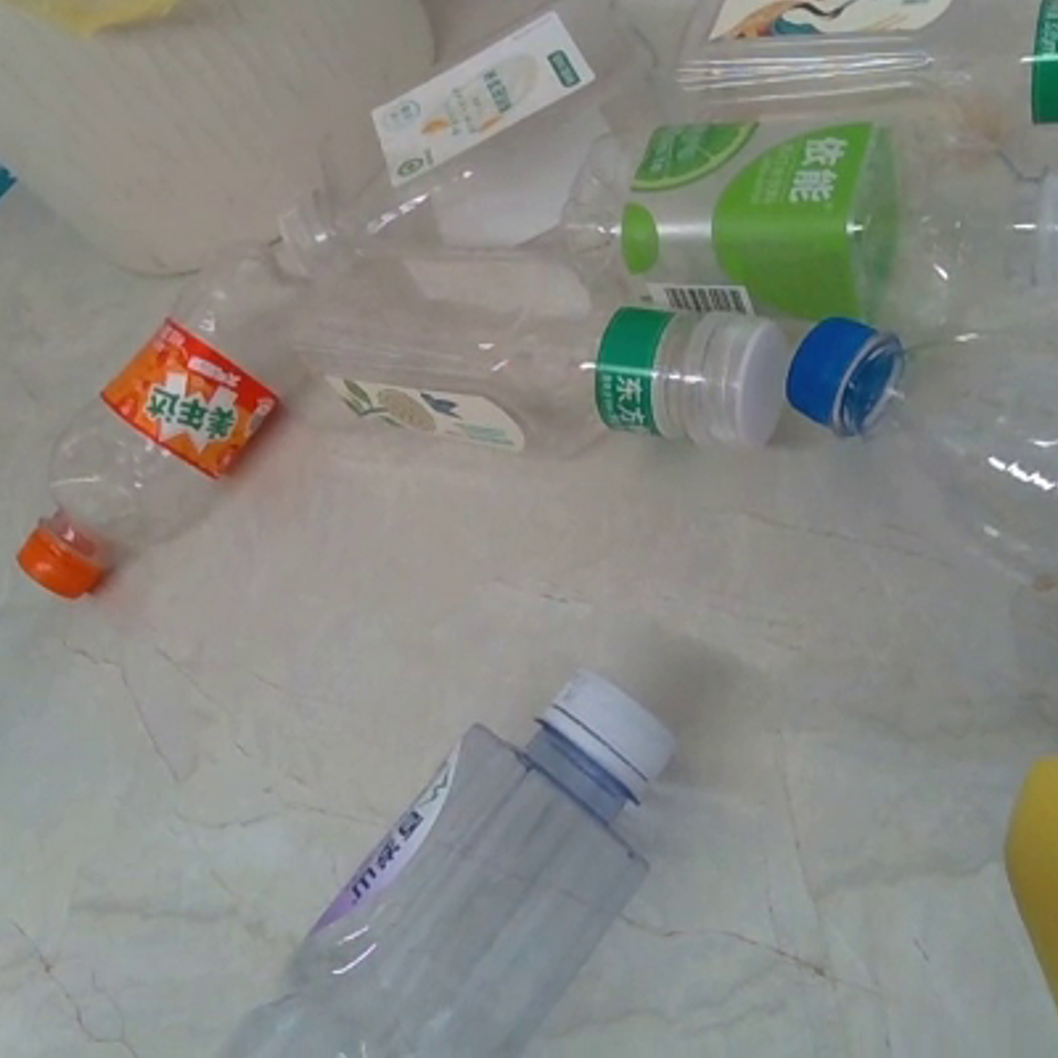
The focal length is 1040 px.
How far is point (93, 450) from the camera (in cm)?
39.1
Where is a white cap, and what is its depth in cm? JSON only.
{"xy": [617, 733], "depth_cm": 25.2}
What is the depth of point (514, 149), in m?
0.39
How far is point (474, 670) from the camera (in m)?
0.33
